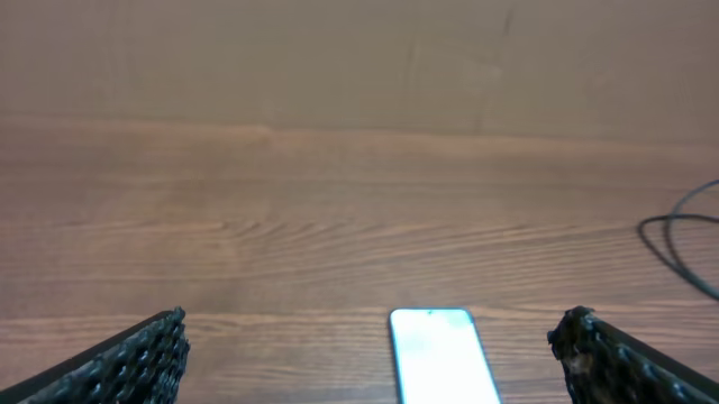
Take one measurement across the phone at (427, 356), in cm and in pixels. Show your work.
Actual span ≈ 7.5 cm
Edge pixels: (396, 356), (484, 356)
Span in the image = 484 - 396 = 88 px
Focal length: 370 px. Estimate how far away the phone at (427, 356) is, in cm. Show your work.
Depth = focal length × actual span / span in the image = 370 × 7.5 / 88 = 31.5 cm
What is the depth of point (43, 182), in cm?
44.0
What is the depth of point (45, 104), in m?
0.565
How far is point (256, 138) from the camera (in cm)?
57.4
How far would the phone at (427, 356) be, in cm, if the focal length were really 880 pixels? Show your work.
Depth = focal length × actual span / span in the image = 880 × 7.5 / 88 = 75.0 cm
